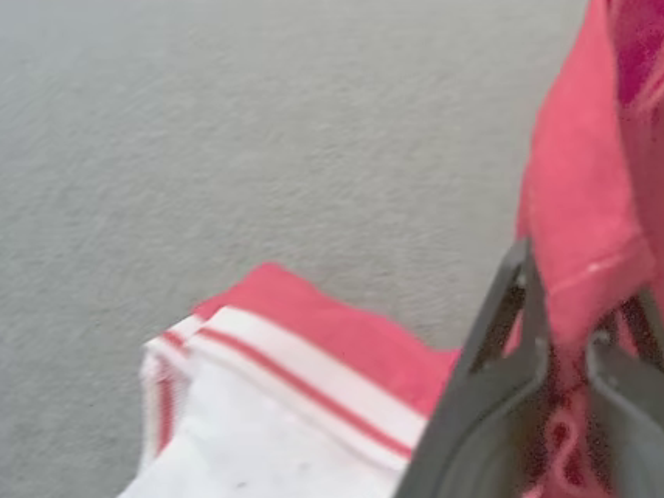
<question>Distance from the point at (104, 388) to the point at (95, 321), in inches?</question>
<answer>Approximately 1.2in</answer>
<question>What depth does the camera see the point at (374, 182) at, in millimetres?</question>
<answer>Approximately 307mm</answer>
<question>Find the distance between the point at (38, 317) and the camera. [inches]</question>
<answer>Approximately 13.0in</answer>
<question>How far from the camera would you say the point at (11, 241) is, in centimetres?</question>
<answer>Approximately 36.4cm</answer>
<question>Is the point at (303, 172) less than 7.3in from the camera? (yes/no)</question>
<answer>No</answer>
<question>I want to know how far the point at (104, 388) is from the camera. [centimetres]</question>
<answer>Approximately 29.8cm</answer>
